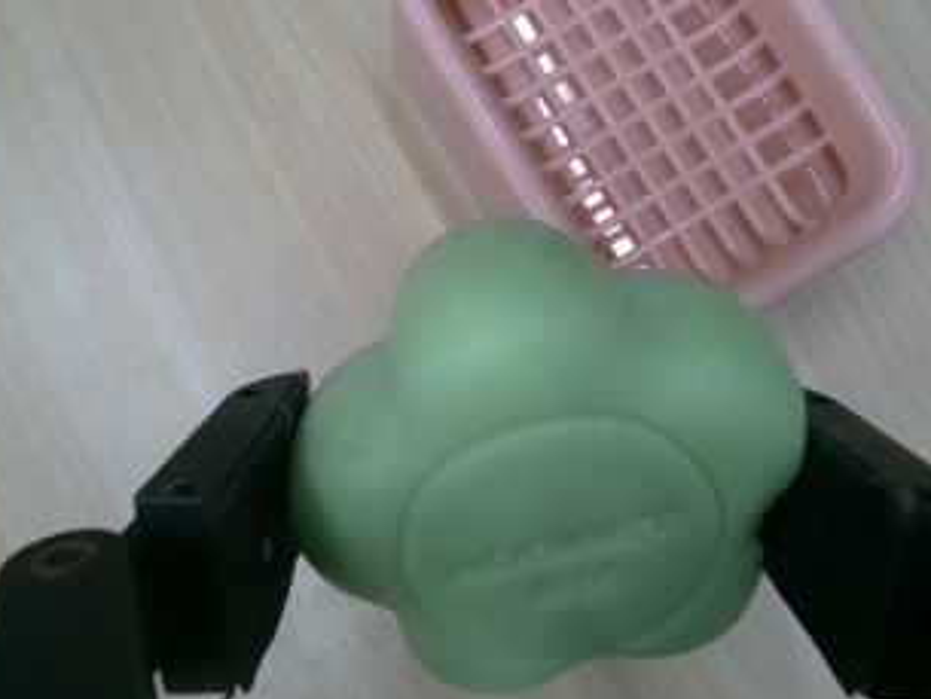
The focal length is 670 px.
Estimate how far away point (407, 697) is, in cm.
17.2
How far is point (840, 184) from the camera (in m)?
0.158
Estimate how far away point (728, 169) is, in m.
0.165
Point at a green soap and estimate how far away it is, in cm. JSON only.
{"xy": [550, 447], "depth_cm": 6.9}
